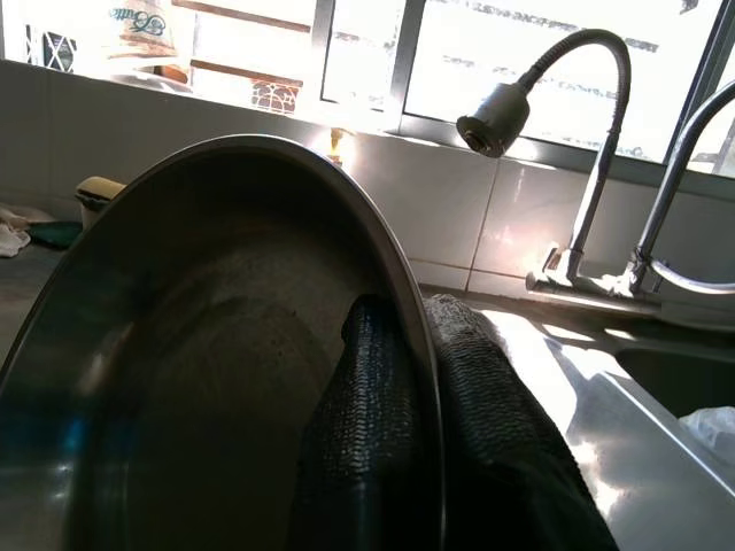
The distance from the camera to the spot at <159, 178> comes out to 146 mm.
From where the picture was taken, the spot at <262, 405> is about 145 mm away.
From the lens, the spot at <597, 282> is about 552 mm away.
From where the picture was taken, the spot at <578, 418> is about 502 mm away.
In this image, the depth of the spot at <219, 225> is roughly 159 mm.
